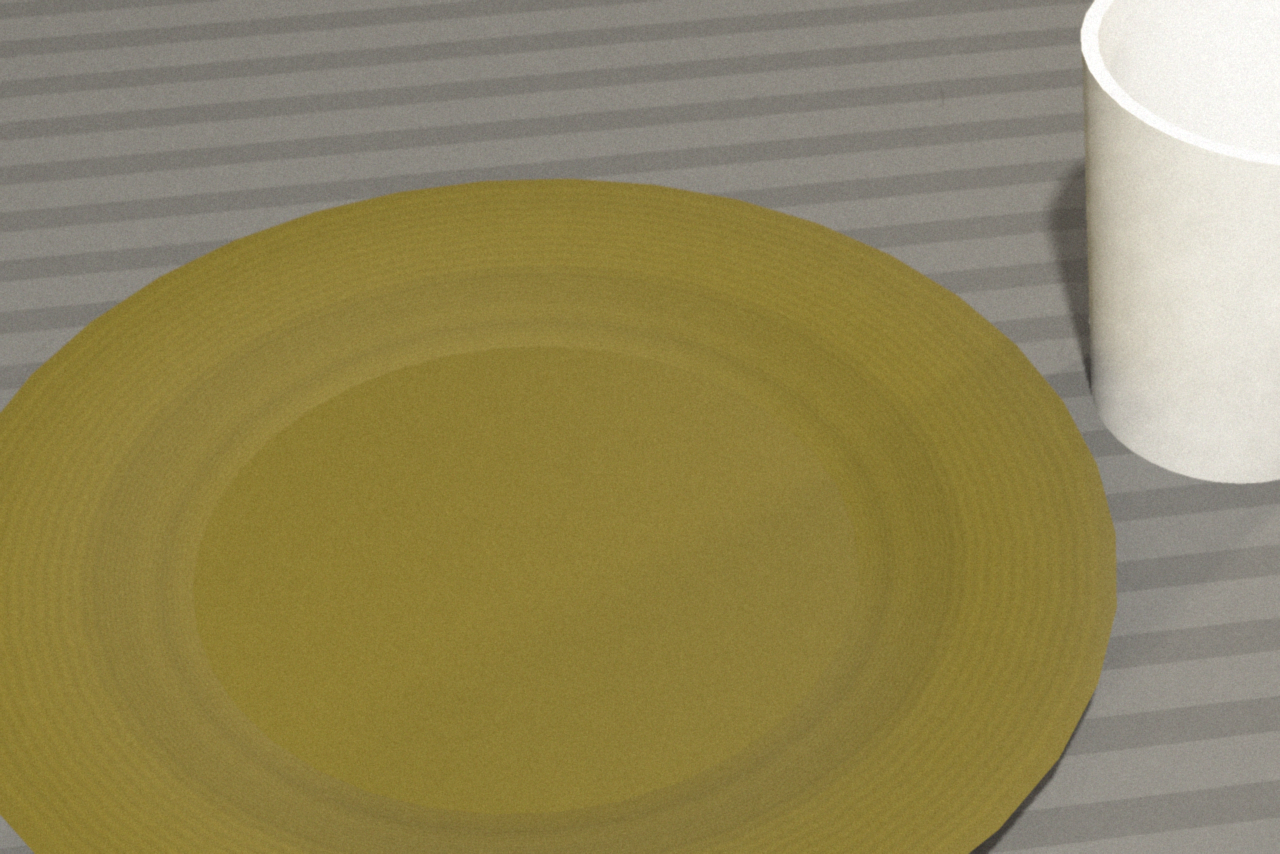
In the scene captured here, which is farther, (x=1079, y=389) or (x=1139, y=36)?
(x=1079, y=389)

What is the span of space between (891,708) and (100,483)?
0.16m

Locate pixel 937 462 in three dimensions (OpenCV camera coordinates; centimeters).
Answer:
(5.8, 0.7, 46.0)

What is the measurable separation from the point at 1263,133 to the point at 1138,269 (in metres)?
0.06

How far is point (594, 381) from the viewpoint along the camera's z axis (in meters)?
0.49

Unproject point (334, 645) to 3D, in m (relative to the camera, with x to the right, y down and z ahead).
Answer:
(-0.056, 0.040, 0.434)

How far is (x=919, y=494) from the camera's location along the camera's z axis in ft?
1.50

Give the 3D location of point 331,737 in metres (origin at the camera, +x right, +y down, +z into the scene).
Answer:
(-0.055, 0.055, 0.417)

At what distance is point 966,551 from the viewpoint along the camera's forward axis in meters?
0.44

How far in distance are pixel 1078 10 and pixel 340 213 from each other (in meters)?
0.21

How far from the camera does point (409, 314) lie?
19.73 inches

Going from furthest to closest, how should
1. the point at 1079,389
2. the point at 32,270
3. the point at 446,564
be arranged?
the point at 32,270
the point at 1079,389
the point at 446,564

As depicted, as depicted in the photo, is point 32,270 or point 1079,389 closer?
point 1079,389

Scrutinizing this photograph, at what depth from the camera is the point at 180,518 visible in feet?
1.50

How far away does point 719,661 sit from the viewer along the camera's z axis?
0.43 meters

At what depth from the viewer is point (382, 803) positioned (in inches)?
15.93

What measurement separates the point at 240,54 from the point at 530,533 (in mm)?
197

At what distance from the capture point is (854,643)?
43.1cm

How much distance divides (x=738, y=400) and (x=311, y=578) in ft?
0.32

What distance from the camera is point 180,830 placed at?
0.39 m

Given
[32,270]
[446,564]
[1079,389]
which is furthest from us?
[32,270]

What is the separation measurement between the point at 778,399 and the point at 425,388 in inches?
2.88
